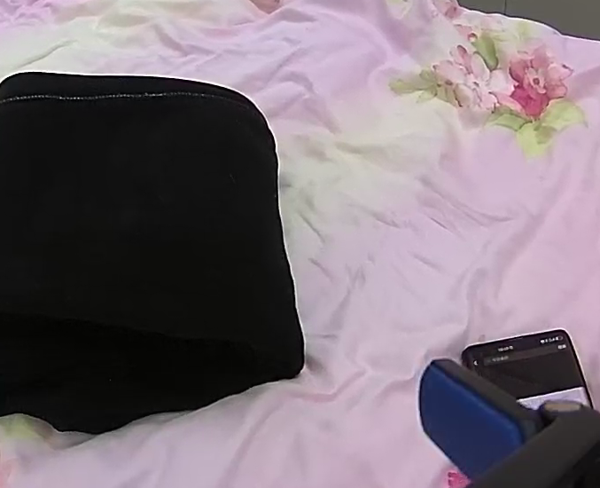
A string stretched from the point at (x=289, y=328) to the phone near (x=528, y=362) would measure 6.3 inches.
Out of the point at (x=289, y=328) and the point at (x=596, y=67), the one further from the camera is the point at (x=596, y=67).
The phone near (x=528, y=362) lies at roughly 16.4 inches from the camera.
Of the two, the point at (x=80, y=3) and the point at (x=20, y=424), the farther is the point at (x=80, y=3).
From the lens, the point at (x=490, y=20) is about 25.2 inches away.
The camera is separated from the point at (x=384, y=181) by 21.5 inches.
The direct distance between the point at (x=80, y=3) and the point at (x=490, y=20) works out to 21.8 inches.
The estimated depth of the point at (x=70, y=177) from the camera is 16.2 inches.
